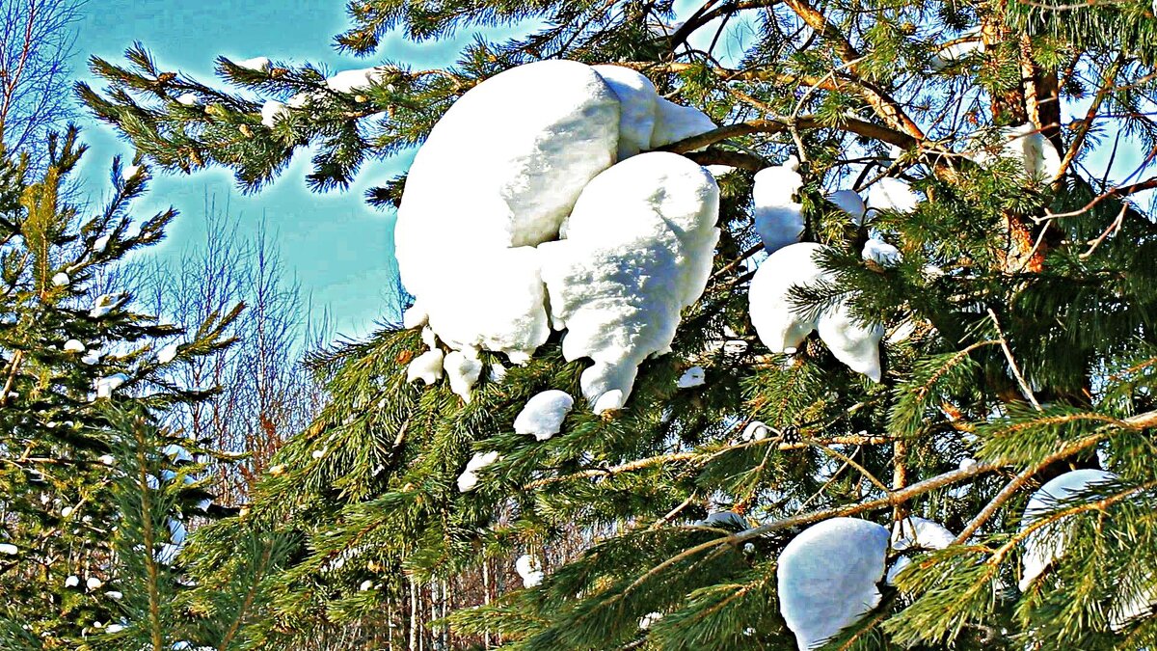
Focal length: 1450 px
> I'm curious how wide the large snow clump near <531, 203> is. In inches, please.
Close to 24.9 inches.
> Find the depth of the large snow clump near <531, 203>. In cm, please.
That's 287.6 centimeters.
